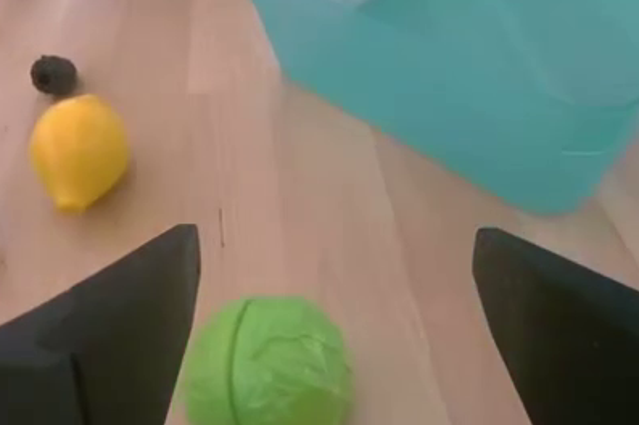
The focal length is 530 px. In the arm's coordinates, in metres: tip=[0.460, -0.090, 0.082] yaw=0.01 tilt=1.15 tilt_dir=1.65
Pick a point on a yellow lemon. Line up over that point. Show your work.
Yellow lemon: pixel (78, 137)
Where the gripper would land: (364, 417)
Error right in the picture: about -0.114 m
Error up in the picture: about 0.110 m
Picture right, in the arm's axes = (cos(yaw), sin(yaw)) = (cos(0.01), sin(0.01)) = (1.000, 0.010)
Picture up, in the arm's axes = (-sin(yaw), cos(yaw)) = (-0.010, 1.000)
Move = error right * picture right + error up * picture up = -0.114 * (1.000, 0.010) + 0.110 * (-0.010, 1.000) = (-0.115, 0.109) m
New position = tip + move = (0.460, -0.090) + (-0.115, 0.109) = (0.345, 0.019) m
Length of the move = sqrt((-0.115)^2 + 0.109^2) = 0.158 m
Lined up before moving (within 0.02 m)? 0.158 >= 0.02, so no
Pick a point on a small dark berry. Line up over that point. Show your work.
Small dark berry: pixel (53, 71)
Where the gripper would land: (364, 417)
Error right in the picture: about -0.159 m
Error up in the picture: about 0.191 m
Picture right, in the arm's axes = (cos(yaw), sin(yaw)) = (cos(0.01), sin(0.01)) = (1.000, 0.010)
Picture up, in the arm's axes = (-sin(yaw), cos(yaw)) = (-0.010, 1.000)
Move = error right * picture right + error up * picture up = -0.159 * (1.000, 0.010) + 0.191 * (-0.010, 1.000) = (-0.161, 0.189) m
New position = tip + move = (0.460, -0.090) + (-0.161, 0.189) = (0.299, 0.099) m
Length of the move = sqrt((-0.161)^2 + 0.189^2) = 0.248 m
Lined up before moving (within 0.02 m)? 0.248 >= 0.02, so no
